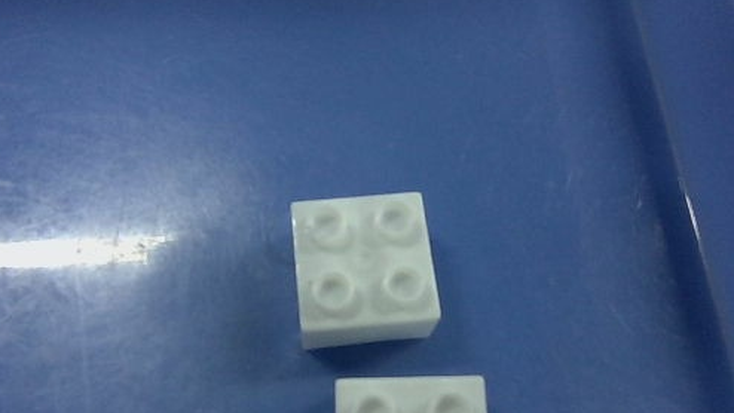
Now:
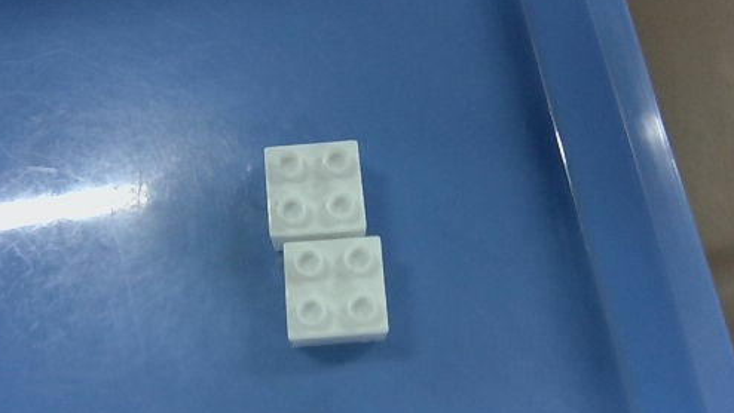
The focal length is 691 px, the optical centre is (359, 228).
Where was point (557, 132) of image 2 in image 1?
[687, 200]
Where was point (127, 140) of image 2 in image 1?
[112, 155]
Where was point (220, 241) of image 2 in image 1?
[220, 302]
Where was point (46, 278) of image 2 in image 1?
out of view
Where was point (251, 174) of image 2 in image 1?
[273, 216]
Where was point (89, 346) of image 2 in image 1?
out of view
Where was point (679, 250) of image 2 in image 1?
out of view
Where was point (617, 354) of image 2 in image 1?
out of view
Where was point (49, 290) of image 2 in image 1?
out of view
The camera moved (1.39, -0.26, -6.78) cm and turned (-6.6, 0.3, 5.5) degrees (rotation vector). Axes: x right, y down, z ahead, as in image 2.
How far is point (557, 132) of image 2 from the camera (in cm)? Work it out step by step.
Match in image 1: (687, 200)
Lens distortion: small
With the camera's turn undone = (687, 200) rotated by (6.6, -0.3, -5.5) degrees = (679, 88)
Parallax in x = 679 − 557 = 122 px
Pixels from centre = 679 − 359 = 320 px
Depth = (focal length × move right − pixels from centre × move ahead) ÷ parallax = (691 × 1.39 − 320 × (-6.78)) ÷ 122 = (960.49 − (-2169.6)) ÷ 122 = 3130.09 ÷ 122 = 25.7 cm
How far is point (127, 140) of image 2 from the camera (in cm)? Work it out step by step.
Match in image 1: (112, 155)
Lens distortion: small
With the camera's turn undone = (112, 155) rotated by (6.6, -0.3, -5.5) degrees = (94, 98)
Parallax in y = 98 − 140 = -42 px
Pixels from centre = 98 − 228 = -130 px
Depth = (focal length × move down − pixels from centre × move ahead) ÷ parallax = (691 × (-0.26) − (-130) × (-6.78)) ÷ (-42) = (-179.66 − 881.4) ÷ (-42) = -1061.06 ÷ (-42) = 25.3 cm
